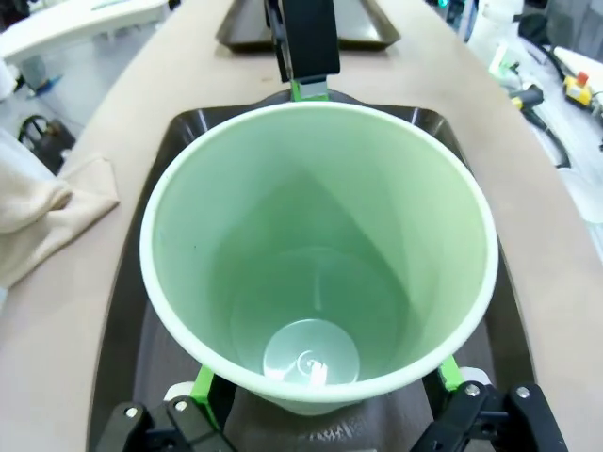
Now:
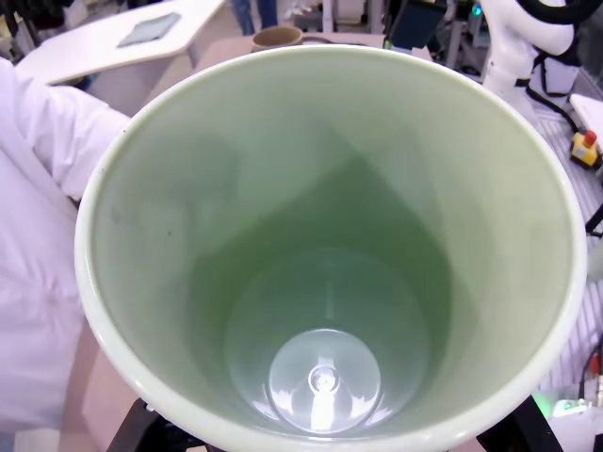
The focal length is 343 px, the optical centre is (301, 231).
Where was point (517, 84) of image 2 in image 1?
[514, 19]
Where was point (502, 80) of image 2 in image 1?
[499, 18]
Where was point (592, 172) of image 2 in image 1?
[588, 112]
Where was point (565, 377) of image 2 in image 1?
out of view
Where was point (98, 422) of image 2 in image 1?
[32, 375]
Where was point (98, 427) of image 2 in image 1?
[32, 384]
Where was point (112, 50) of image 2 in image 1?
[88, 13]
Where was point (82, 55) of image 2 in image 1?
[52, 23]
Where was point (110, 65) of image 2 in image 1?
[83, 23]
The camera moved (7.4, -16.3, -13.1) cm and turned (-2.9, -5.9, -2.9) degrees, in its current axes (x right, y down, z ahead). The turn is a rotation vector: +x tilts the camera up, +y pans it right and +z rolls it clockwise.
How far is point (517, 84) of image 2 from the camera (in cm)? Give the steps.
Same point in image 1: (514, 19)
Lens distortion: too large to triangulate
Estimated depth ~ 64.8 cm
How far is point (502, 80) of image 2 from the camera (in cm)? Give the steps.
Same point in image 1: (499, 18)
Lens distortion: too large to triangulate
Estimated depth ~ 66.8 cm
